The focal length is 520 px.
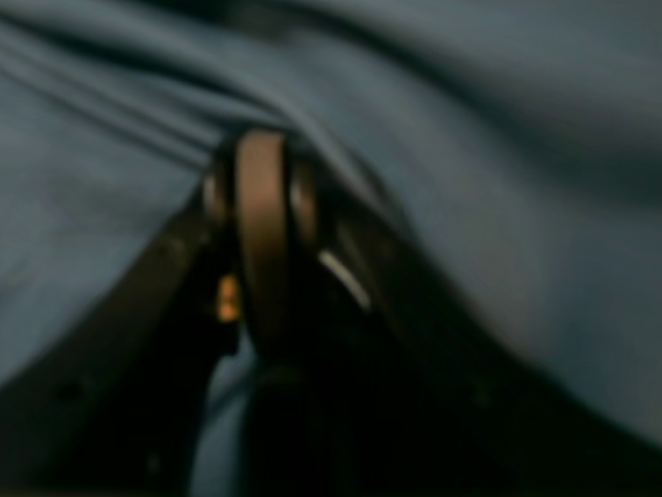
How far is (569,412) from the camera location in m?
0.058

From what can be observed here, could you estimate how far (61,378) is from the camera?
5.8 cm

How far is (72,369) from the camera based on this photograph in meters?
0.060

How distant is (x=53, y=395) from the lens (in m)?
0.056

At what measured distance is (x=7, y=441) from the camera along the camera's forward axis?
4.9cm
